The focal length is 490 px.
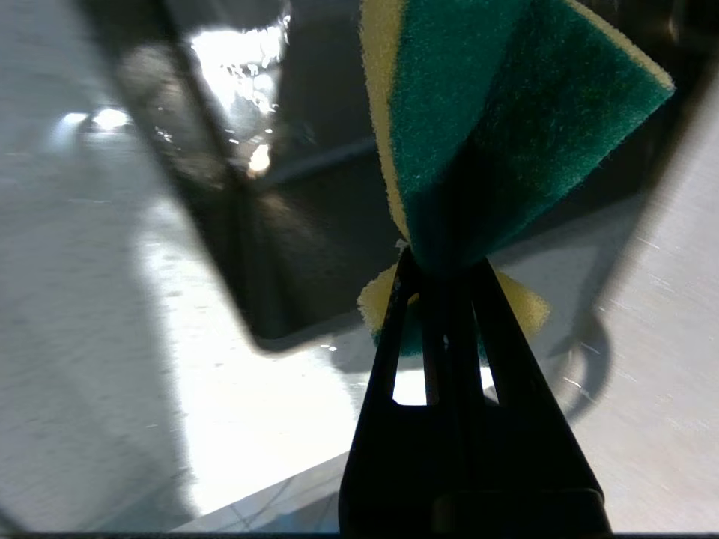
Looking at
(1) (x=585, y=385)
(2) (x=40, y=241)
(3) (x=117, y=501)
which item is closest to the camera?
(2) (x=40, y=241)

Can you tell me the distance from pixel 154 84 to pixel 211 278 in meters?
0.093

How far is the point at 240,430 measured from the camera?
0.286 meters

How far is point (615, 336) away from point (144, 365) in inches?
12.61

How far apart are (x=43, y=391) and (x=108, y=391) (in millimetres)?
27

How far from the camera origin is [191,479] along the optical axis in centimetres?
29.3

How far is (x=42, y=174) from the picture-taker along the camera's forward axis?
215mm

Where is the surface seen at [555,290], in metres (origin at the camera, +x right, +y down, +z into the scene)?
(0.135, 0.014, 0.324)

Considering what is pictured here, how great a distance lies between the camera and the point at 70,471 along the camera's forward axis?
265 mm

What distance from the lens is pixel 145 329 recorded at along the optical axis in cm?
24.1

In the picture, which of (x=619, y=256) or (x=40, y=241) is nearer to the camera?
(x=40, y=241)

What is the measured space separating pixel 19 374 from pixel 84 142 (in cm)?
11.0

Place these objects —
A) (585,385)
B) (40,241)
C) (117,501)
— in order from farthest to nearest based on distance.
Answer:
(585,385) > (117,501) > (40,241)

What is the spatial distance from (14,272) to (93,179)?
0.176 feet

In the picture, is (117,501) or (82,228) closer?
(82,228)

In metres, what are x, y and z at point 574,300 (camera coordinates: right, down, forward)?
(0.152, 0.022, 0.332)

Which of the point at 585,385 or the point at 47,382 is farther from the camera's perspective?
the point at 585,385

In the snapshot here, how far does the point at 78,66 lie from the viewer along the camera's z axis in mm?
201

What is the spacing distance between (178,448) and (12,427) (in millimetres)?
78

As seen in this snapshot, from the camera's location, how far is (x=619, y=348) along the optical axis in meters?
0.362

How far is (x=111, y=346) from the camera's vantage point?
0.786 ft

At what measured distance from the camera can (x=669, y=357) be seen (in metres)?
0.378

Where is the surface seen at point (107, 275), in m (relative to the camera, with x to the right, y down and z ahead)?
(-0.114, 0.003, 0.231)
